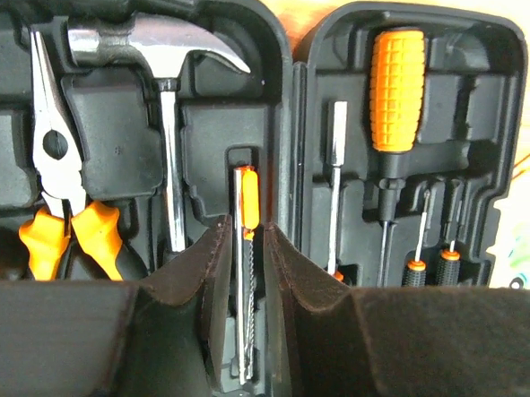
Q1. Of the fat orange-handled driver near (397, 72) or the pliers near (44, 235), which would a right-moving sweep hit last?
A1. the fat orange-handled driver

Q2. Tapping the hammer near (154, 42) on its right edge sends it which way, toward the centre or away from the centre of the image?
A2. away from the centre

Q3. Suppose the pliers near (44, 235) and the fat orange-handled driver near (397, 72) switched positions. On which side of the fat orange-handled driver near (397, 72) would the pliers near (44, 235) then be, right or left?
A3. right

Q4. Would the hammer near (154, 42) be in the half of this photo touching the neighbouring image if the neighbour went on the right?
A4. no

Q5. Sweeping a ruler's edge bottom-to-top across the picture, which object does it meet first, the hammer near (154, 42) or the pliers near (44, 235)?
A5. the pliers

